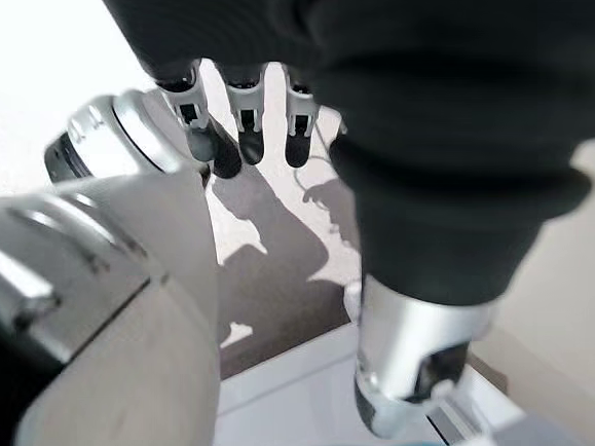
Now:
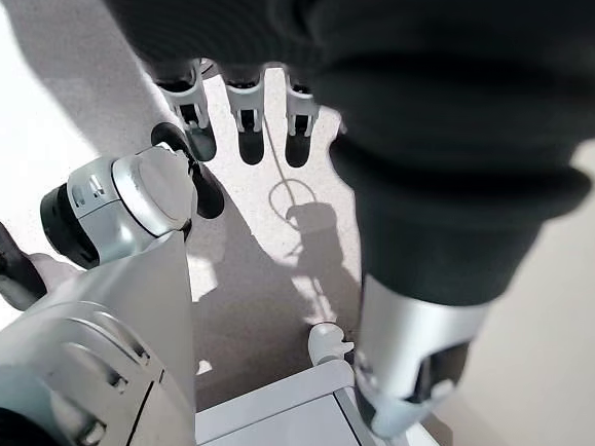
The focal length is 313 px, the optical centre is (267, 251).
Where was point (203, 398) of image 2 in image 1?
[243, 363]
